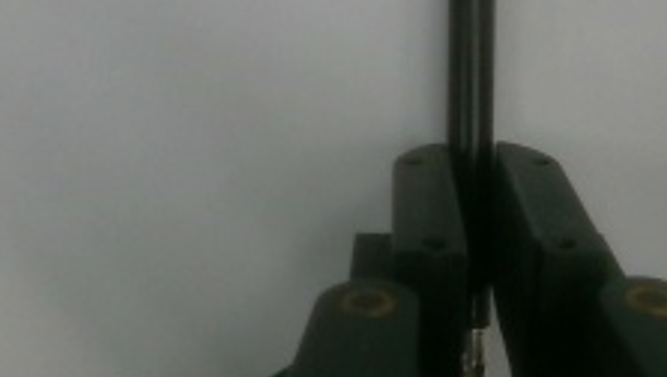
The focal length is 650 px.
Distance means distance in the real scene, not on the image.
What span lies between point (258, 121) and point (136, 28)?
0.027m

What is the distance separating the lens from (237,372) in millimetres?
125

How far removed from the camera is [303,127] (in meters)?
0.117

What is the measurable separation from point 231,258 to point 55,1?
0.055 meters

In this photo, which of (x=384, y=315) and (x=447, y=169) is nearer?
(x=384, y=315)

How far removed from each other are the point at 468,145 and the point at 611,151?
30 millimetres

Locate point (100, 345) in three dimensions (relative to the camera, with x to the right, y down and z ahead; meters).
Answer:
(-0.042, 0.029, 0.127)

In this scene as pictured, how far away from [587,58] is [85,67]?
0.089 m

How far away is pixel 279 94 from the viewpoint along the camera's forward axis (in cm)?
11.6

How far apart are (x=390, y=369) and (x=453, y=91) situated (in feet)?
0.206

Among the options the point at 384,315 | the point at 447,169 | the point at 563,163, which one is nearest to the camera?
the point at 384,315

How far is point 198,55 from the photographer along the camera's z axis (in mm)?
117

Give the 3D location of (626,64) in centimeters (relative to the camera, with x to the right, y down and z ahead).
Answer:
(5.2, -2.2, 10.9)

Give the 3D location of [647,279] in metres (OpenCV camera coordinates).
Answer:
(0.034, 0.010, 0.067)

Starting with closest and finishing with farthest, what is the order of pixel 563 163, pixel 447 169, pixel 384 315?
pixel 384 315 → pixel 447 169 → pixel 563 163

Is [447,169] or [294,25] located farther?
[294,25]

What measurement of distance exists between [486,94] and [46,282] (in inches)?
3.39

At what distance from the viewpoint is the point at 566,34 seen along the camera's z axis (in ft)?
0.359

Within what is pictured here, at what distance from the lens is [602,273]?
0.224ft

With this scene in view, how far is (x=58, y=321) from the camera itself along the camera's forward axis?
12.7 cm

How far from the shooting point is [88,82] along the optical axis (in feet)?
0.393

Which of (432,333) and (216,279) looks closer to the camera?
(432,333)

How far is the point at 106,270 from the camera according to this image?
0.409 feet
